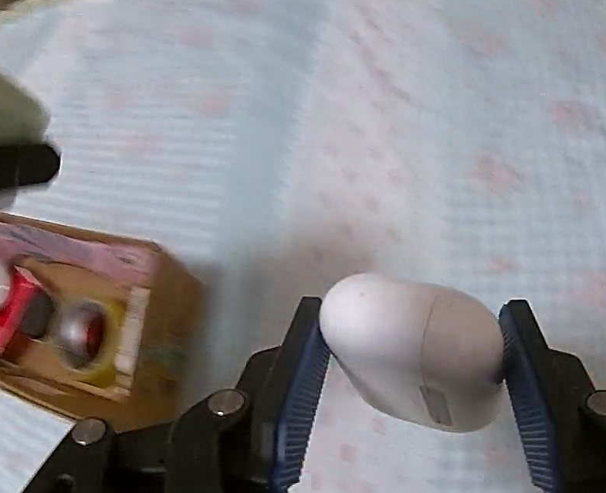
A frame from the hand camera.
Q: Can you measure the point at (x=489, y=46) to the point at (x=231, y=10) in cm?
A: roughly 39.2 centimetres
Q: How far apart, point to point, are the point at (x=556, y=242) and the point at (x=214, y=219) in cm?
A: roughly 35.2 centimetres
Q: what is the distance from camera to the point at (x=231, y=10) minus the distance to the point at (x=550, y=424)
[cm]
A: roughly 59.1 centimetres
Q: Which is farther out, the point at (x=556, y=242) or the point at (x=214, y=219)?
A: the point at (x=214, y=219)
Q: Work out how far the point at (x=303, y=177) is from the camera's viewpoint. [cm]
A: roughly 50.8 centimetres
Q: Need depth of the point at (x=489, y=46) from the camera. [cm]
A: roughly 52.7 centimetres
